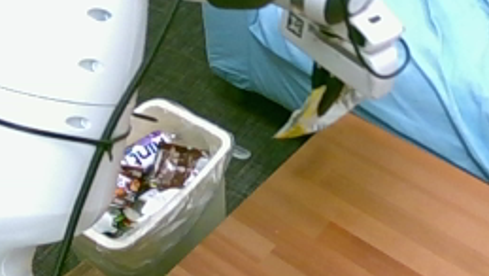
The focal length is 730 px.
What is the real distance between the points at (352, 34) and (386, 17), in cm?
5.5
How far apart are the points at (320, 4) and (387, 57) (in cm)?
16.3
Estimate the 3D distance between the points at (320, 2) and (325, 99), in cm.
26.2
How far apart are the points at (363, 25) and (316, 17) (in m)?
0.104
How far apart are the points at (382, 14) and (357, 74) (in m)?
0.088
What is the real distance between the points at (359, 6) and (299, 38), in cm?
21.4
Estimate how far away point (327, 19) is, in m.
0.869
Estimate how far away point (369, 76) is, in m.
0.994
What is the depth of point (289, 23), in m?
1.080
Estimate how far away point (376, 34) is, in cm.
95.6
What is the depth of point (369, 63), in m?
0.978
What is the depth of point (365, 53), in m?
0.970
